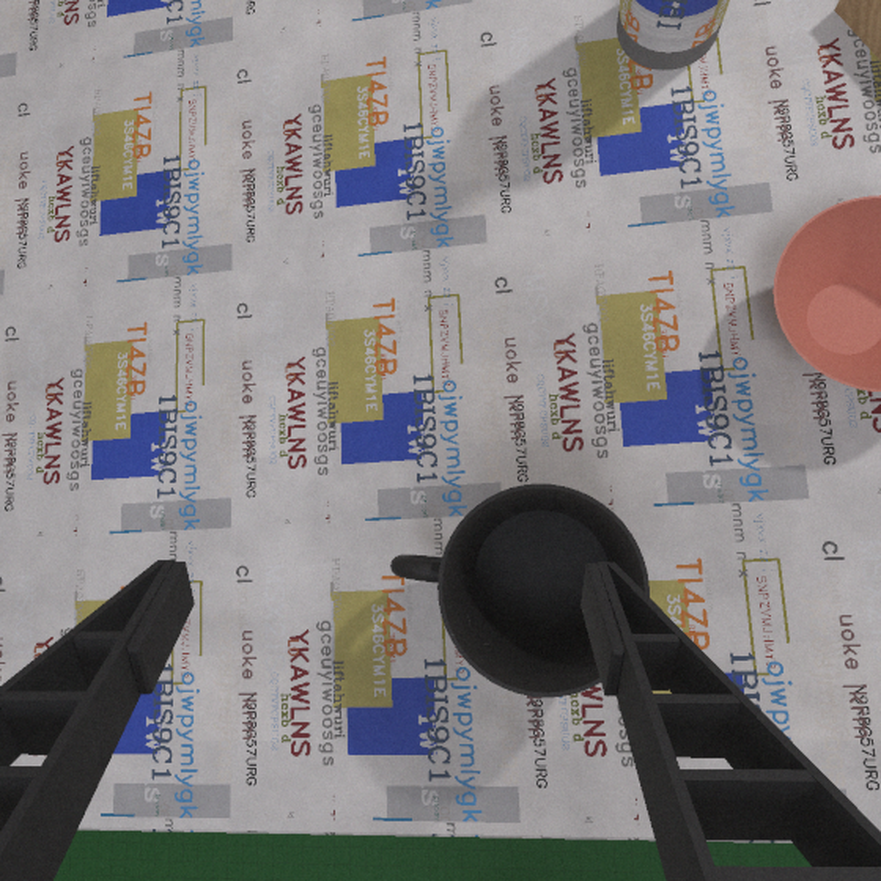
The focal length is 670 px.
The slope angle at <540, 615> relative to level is 0 deg.
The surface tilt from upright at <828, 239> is 35 deg.
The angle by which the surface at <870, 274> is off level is 52 deg.
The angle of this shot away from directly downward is 12 deg.
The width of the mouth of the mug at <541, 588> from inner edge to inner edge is 0.085 m.
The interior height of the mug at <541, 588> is 0.074 m.
